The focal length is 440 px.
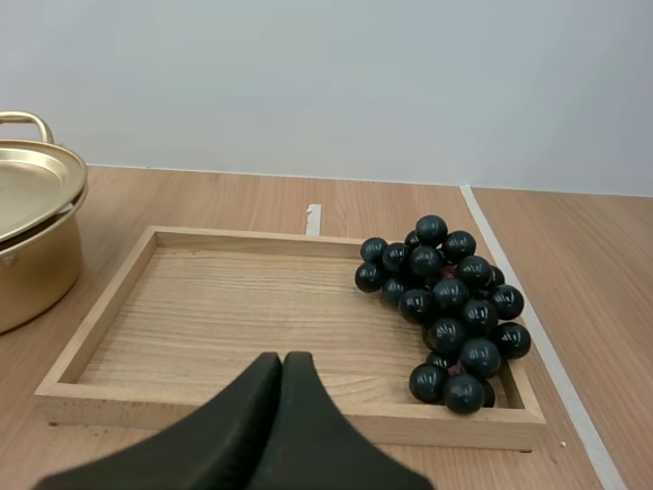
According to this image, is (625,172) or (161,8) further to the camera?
(625,172)

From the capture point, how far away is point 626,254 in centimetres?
39.0

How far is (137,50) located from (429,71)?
0.907ft

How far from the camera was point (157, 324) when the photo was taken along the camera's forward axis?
28.2 cm

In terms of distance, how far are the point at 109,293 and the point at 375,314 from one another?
0.176 meters

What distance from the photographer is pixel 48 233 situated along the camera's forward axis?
26.2 centimetres

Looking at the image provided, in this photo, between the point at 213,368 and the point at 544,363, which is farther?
the point at 544,363

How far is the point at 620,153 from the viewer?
0.458 metres

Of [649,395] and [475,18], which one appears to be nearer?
[649,395]

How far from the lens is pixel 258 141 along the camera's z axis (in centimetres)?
46.3

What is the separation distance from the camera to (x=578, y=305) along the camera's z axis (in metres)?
0.330

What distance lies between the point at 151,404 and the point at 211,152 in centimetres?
31.2

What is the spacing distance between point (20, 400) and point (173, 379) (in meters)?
0.084

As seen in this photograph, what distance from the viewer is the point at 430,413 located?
0.219 meters

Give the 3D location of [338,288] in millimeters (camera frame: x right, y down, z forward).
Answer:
(9, 32, 319)

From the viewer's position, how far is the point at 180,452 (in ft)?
0.199

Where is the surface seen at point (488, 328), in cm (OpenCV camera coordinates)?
(8.8, 4.6, 23.6)

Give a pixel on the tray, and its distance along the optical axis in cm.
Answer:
(230, 318), 29.0 cm
